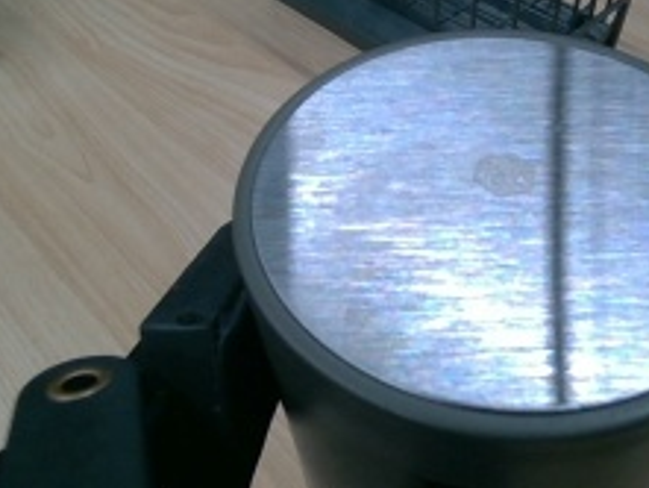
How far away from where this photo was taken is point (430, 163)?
0.240 feet

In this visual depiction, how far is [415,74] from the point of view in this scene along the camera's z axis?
0.083 m

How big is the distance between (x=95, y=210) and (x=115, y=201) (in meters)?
0.011

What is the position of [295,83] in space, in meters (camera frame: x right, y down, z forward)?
(-0.017, -0.102, 0.407)

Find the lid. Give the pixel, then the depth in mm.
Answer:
(512,216), 67 mm

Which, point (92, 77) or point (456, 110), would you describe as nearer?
point (456, 110)

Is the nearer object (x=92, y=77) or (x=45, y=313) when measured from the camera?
(x=45, y=313)

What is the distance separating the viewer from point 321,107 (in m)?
0.081

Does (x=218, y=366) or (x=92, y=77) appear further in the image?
(x=92, y=77)

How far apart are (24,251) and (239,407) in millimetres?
300

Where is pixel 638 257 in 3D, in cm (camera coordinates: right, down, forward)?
(3.2, 0.1, 6.2)

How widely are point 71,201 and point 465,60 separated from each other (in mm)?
316

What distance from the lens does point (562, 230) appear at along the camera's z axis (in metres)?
0.065

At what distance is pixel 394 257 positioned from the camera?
0.065 meters

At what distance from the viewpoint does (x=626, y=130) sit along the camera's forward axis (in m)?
0.074

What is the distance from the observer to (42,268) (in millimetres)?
336

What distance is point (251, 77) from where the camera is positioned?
41.3 centimetres

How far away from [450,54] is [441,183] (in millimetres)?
24
